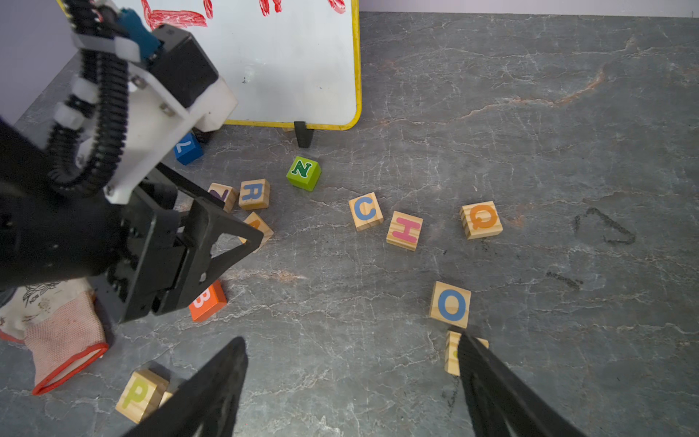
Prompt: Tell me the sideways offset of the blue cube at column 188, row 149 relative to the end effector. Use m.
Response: 0.215 m to the left.

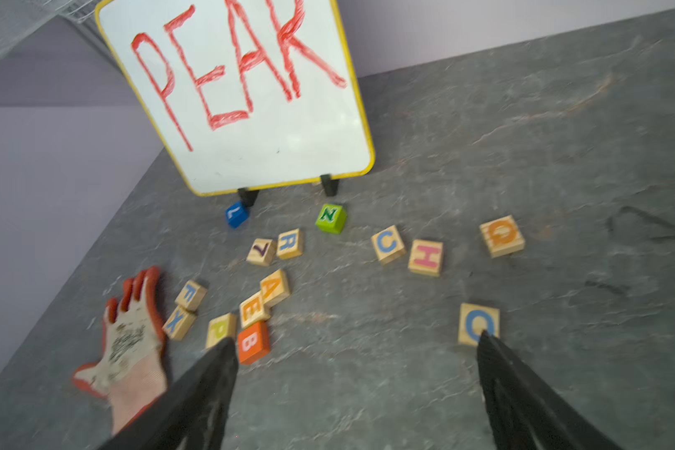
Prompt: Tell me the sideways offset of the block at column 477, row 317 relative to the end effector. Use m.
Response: 0.102 m to the right.

